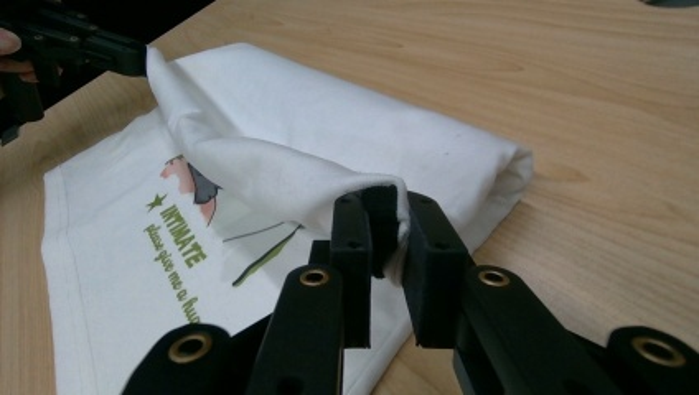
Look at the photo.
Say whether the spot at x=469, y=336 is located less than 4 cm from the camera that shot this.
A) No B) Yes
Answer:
A)
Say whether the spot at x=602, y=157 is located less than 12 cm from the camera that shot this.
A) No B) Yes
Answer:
A)
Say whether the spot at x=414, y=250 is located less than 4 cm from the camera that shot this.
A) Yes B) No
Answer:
B)
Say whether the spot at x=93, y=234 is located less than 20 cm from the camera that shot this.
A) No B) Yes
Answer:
A)
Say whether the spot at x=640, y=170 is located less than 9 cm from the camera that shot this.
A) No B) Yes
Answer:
A)
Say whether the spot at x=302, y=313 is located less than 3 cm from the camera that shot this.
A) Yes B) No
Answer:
B)
